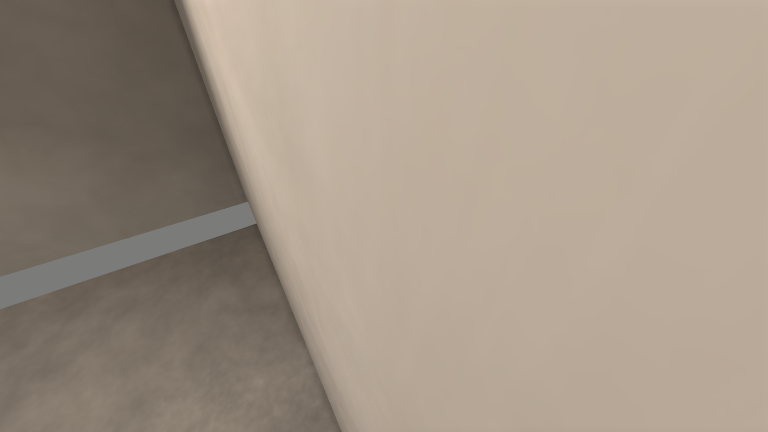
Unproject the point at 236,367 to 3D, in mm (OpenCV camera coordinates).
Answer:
(-913, 938, 1843)

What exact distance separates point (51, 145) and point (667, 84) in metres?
2.695

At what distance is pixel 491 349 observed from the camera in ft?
0.318

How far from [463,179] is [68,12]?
232.6 centimetres

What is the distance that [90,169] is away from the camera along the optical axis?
77.18 inches

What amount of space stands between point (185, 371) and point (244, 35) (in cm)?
217.7

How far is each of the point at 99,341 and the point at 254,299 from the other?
3.031 feet

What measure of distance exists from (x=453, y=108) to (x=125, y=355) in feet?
8.371

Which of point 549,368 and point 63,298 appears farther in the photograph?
point 63,298

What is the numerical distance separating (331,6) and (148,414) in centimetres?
232.8

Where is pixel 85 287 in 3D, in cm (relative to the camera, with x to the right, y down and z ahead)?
(-211.5, 50.7, 210.9)

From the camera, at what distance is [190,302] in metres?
2.095

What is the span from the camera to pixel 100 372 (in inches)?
69.61

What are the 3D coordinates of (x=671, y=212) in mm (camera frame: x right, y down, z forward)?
(42, -1, 44)

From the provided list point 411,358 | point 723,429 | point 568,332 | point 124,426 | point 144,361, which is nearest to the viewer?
point 723,429

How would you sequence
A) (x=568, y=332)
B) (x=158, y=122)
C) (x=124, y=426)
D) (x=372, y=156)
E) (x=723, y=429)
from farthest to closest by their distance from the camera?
(x=158, y=122) > (x=124, y=426) > (x=372, y=156) > (x=568, y=332) > (x=723, y=429)

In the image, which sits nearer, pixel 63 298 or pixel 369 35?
pixel 369 35

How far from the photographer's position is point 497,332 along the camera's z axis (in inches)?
3.58

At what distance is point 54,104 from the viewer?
1664mm

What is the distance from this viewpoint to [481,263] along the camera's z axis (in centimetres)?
8.6

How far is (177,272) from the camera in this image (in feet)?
7.356

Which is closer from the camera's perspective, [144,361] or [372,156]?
[372,156]

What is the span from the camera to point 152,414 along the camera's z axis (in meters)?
1.653
